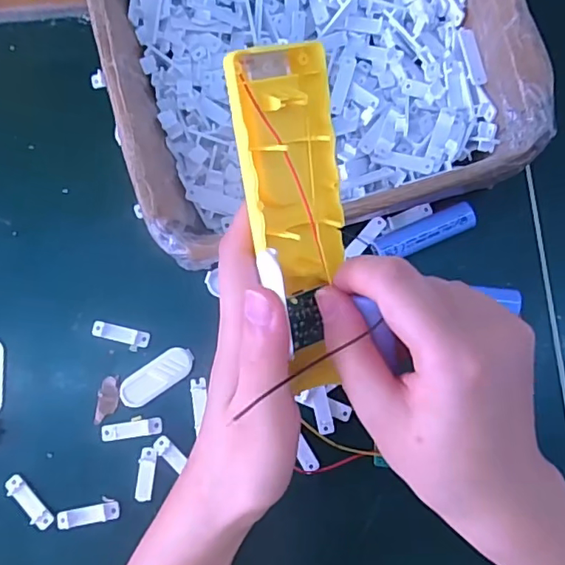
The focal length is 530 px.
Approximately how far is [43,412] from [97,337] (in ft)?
0.185

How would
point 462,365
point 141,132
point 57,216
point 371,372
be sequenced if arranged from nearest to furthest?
point 462,365
point 371,372
point 141,132
point 57,216

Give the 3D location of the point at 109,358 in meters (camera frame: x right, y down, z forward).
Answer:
(-0.111, 0.049, 0.345)

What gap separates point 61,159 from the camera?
0.371m

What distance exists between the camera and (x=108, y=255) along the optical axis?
357 millimetres

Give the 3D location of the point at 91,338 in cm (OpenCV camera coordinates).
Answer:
(-12.4, 3.6, 34.8)

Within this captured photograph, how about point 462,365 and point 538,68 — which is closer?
point 462,365

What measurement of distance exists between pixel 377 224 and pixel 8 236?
249 millimetres

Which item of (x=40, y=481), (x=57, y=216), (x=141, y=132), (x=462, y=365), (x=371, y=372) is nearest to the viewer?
(x=462, y=365)

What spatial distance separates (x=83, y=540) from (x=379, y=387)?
0.225 metres

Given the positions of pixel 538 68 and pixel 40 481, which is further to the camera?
pixel 40 481

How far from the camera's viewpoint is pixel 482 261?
0.351 meters

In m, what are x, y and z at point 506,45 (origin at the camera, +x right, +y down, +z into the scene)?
(0.125, -0.132, 0.296)

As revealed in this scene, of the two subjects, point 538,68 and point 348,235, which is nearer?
point 538,68

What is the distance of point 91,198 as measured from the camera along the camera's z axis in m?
0.364

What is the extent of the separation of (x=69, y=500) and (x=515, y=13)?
0.384 m

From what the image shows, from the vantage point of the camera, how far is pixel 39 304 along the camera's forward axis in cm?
35.6

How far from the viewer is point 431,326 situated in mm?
187

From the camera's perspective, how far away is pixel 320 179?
23.2 cm

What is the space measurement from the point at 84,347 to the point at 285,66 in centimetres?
22.3

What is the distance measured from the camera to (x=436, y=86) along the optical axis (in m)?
0.324

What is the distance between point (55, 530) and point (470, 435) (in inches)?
10.27

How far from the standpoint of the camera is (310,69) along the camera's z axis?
0.716 feet
